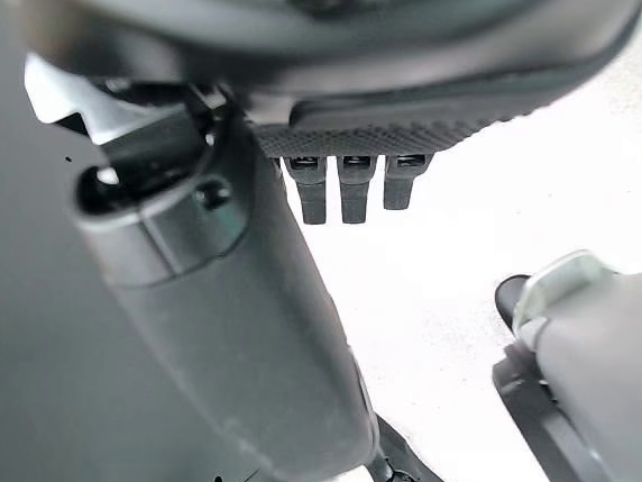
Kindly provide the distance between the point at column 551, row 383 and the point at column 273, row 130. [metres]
My estimate is 0.201 m.
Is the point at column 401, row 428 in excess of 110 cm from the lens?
no
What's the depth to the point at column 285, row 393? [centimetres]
It's roughly 7.1 cm from the lens.
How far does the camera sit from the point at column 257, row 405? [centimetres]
Roughly 7.0 cm from the viewpoint.
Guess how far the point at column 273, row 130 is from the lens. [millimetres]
Looks like 69 mm.
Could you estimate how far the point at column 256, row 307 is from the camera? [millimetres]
Maybe 61 mm.
